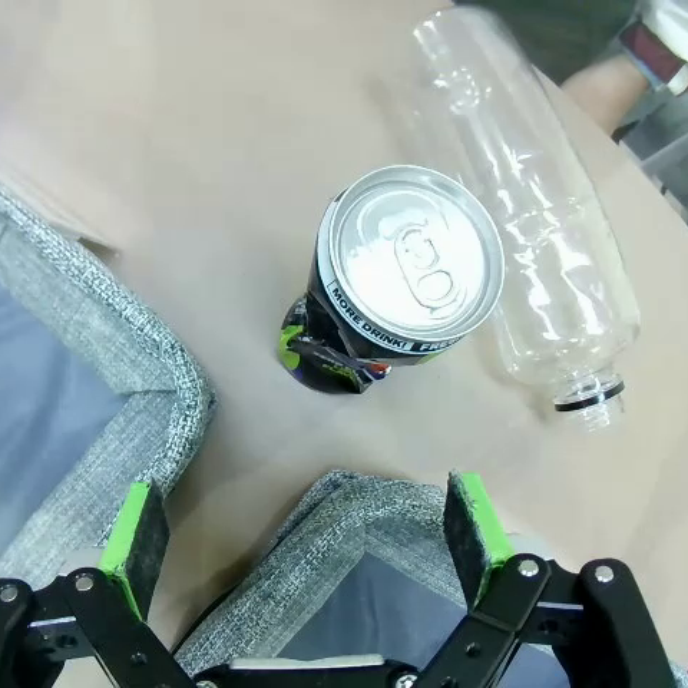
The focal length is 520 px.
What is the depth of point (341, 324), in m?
0.149
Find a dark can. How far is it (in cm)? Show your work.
Pixel: (407, 273)
Endpoints: (314, 256), (483, 321)
Size in pixels = √((483 - 314)² + (321 - 256)²) = 181 px
Physical size ≈ 5.2 cm
Distance from the camera = focal length × physical size / size in pixels = 520 × 5.2 / 181 = 14.9 cm
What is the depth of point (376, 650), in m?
0.241
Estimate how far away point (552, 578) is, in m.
0.089
